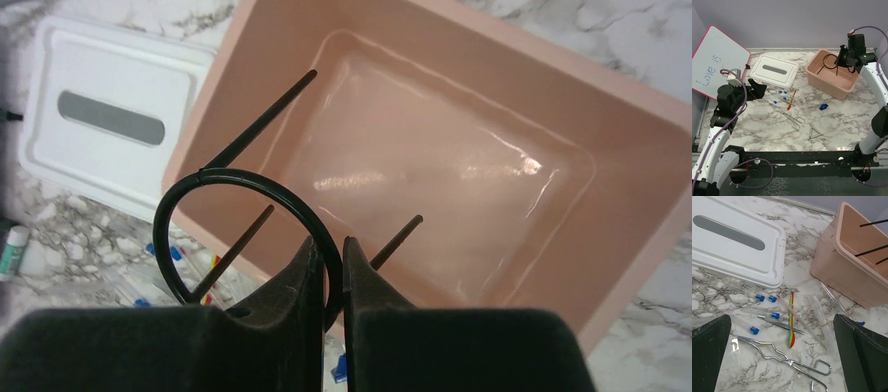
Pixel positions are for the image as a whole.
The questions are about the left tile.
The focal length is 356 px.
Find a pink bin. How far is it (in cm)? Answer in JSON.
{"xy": [620, 106], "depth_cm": 18.6}
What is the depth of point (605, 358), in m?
0.319
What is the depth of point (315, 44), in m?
0.313
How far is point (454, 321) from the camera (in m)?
0.033
